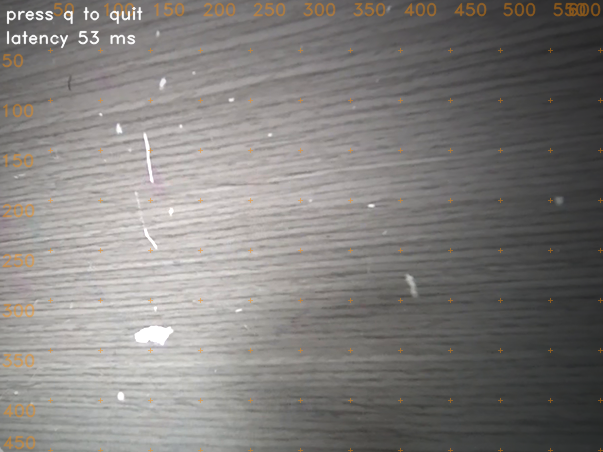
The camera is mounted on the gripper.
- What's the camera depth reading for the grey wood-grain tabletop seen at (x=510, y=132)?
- 5.4in
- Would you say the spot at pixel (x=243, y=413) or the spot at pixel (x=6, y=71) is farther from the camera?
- the spot at pixel (x=6, y=71)
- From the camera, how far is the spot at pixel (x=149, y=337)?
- 5.5in
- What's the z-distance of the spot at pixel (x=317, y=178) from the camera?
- 5.6in
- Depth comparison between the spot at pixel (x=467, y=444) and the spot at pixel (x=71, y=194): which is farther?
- the spot at pixel (x=71, y=194)
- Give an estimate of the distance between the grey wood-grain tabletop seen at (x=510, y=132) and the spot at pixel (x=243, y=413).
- 4.2in
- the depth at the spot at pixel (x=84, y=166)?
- 6.0in
